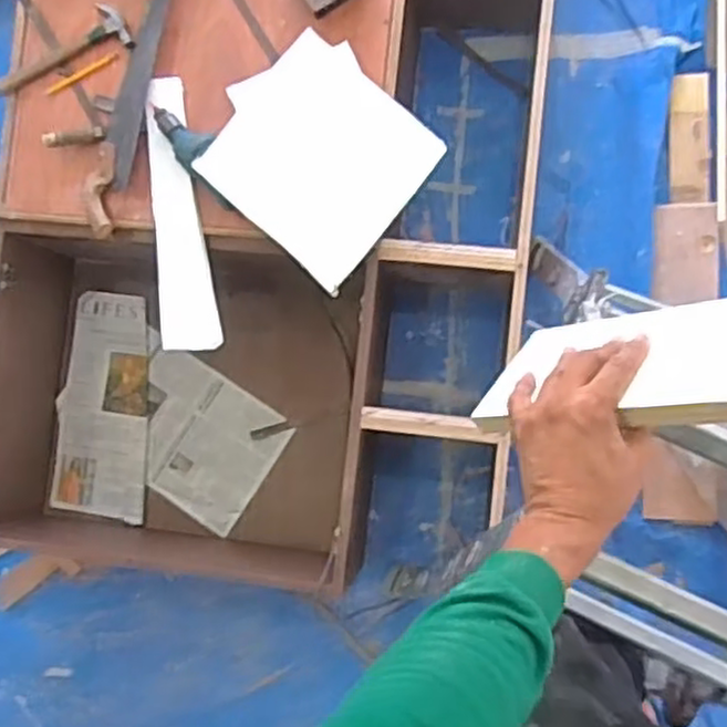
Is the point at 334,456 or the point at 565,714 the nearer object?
the point at 565,714

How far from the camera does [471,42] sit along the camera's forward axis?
1780 millimetres

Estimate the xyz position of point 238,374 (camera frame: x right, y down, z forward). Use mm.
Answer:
(-292, 27, 1838)

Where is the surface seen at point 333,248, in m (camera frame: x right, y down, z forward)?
(-0.056, -0.213, 1.469)

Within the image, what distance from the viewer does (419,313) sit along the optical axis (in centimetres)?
179.2

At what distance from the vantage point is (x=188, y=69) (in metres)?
1.534

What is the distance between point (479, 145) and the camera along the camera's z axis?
1.798 m

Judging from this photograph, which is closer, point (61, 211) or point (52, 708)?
point (61, 211)

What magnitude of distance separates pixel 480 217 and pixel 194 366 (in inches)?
29.31

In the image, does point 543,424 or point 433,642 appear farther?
point 543,424

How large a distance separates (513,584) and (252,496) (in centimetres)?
136.8

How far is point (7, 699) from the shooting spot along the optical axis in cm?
192.1

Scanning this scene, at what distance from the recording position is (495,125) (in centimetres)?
179.3

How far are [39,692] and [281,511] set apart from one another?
76.6 centimetres

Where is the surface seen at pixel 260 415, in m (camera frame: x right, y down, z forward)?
(-0.237, 0.120, 1.813)

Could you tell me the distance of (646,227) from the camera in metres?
1.673

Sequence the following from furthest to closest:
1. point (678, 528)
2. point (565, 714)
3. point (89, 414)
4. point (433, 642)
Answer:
point (89, 414)
point (678, 528)
point (565, 714)
point (433, 642)

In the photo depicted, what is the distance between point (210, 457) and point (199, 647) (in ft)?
1.496

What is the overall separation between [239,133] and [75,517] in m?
1.024

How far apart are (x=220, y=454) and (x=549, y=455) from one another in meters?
1.352

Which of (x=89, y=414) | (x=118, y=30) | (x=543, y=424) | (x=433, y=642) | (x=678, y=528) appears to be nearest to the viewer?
(x=433, y=642)

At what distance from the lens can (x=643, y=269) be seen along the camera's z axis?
1658 mm

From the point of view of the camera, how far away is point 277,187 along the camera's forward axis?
1.469m
